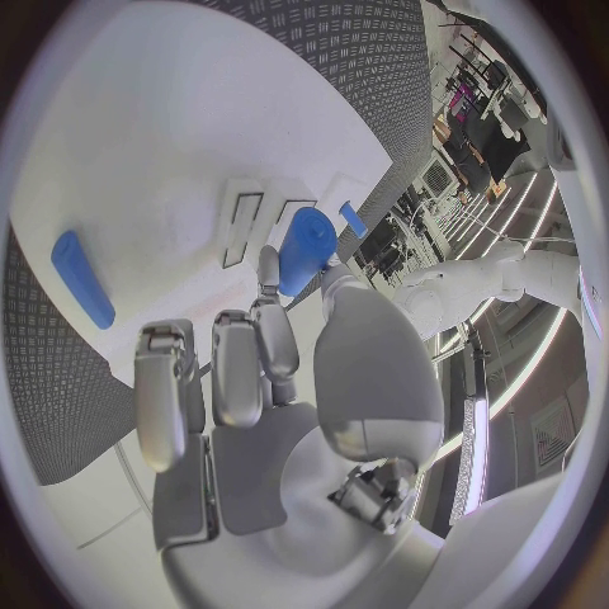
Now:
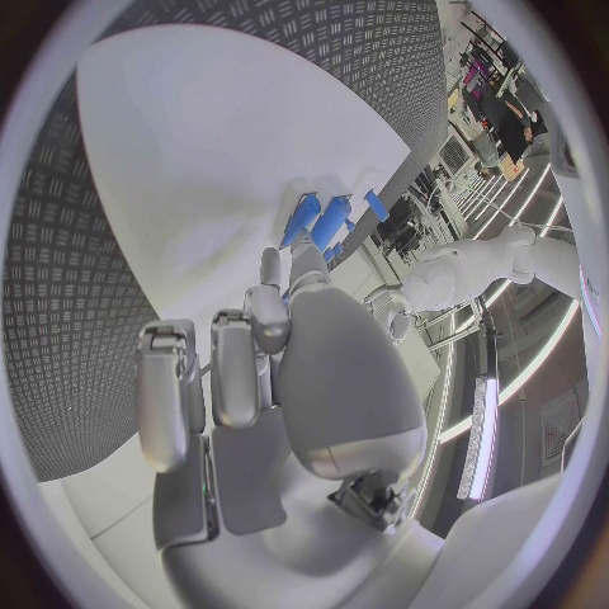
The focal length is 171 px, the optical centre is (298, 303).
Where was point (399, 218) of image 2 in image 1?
[382, 240]
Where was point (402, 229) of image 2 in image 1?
[386, 251]
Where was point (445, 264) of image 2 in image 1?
[430, 289]
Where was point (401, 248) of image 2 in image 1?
[385, 269]
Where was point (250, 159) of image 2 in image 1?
[163, 149]
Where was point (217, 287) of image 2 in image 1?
[156, 308]
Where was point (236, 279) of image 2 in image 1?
[180, 300]
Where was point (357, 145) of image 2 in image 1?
[322, 140]
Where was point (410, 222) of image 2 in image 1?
[393, 244]
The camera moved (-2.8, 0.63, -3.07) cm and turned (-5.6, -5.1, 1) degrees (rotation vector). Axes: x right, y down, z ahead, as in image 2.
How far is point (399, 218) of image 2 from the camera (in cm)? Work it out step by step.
Same point in image 1: (382, 240)
Lens distortion: too large to triangulate
Depth: about 150.9 cm
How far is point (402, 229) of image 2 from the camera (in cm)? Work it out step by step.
Same point in image 1: (386, 251)
Lens distortion: too large to triangulate
Depth: about 157.3 cm
